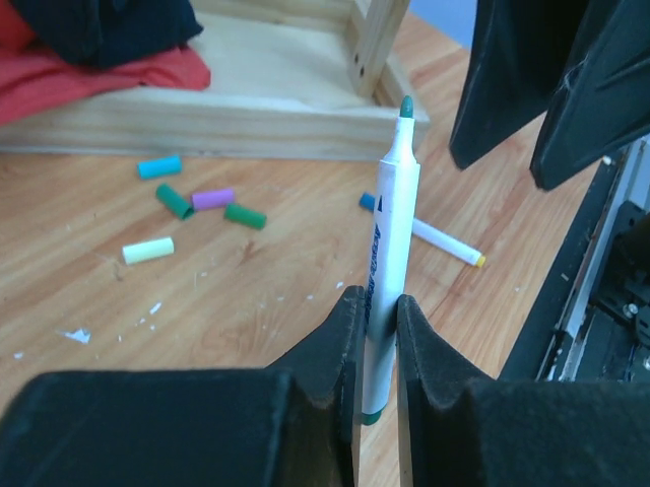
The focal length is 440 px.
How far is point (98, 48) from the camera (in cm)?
26.6
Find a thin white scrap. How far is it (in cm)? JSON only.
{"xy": [79, 335], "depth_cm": 25.1}
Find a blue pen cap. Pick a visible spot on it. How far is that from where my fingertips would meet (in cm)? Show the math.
Where the fingertips would meet: at (382, 302), depth ≈ 14.9 cm
Blue pen cap: at (166, 166), depth ≈ 33.1 cm
Ahead = object depth - fingertip depth = 33.1 - 14.9 = 18.2 cm
Right of the fingertips ≈ -16.6 cm
Down from the fingertips ≈ -8.0 cm
Straight-line distance = sqrt(ahead^2 + right^2 + down^2) = sqrt(18.2^2 + (-16.6)^2 + (-8.0)^2) = 25.9 cm
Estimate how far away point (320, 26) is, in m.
0.530
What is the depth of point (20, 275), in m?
0.259
